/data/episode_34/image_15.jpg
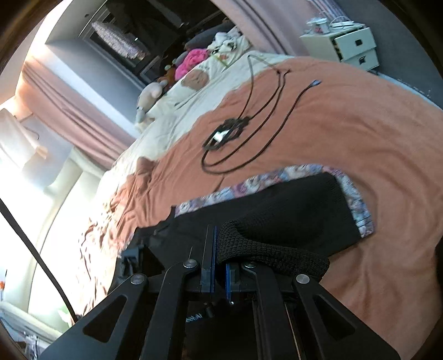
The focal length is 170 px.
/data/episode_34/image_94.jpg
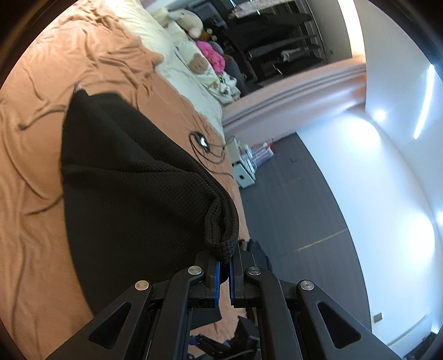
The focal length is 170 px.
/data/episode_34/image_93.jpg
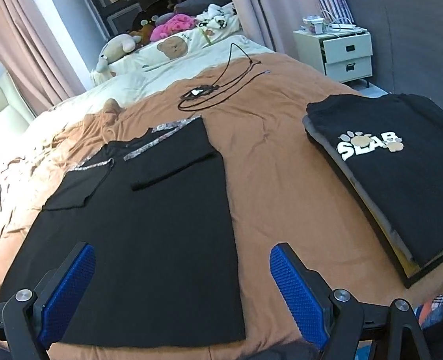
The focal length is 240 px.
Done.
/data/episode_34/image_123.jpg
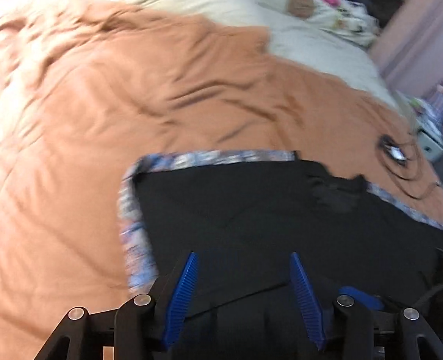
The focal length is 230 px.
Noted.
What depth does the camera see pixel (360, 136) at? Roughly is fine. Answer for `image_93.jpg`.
About 34 centimetres from the camera.

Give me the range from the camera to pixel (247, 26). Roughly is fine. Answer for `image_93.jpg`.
The depth is 144 centimetres.

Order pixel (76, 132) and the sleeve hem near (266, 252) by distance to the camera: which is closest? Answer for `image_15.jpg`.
Should be the sleeve hem near (266, 252).

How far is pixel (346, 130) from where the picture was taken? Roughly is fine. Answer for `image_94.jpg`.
Around 159 centimetres.

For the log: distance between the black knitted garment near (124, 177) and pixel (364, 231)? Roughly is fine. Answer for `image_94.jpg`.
Straight line: 176 centimetres.

